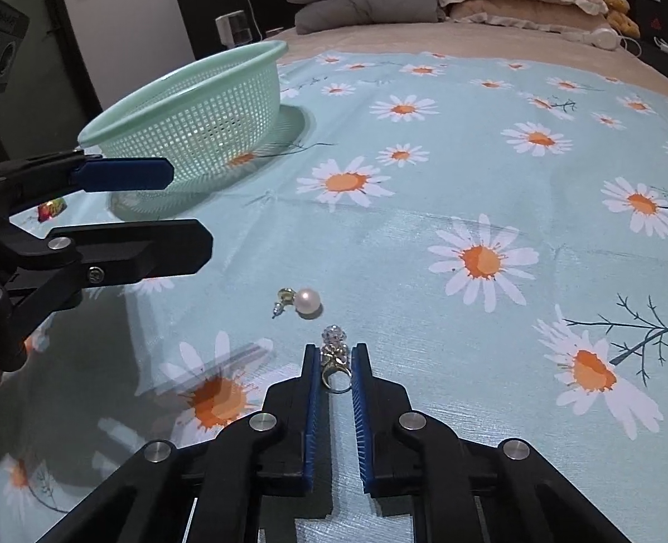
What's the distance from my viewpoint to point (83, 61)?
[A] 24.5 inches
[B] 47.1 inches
[B]
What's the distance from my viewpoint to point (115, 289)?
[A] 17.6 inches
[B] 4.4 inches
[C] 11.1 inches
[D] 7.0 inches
[D]
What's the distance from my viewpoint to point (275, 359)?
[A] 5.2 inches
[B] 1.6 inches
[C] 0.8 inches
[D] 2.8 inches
[A]
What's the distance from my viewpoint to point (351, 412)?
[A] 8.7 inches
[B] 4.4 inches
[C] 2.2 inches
[B]
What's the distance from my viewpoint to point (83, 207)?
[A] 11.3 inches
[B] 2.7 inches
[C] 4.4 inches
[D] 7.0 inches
[A]
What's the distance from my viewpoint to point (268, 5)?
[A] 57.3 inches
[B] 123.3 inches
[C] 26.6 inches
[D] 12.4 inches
[A]
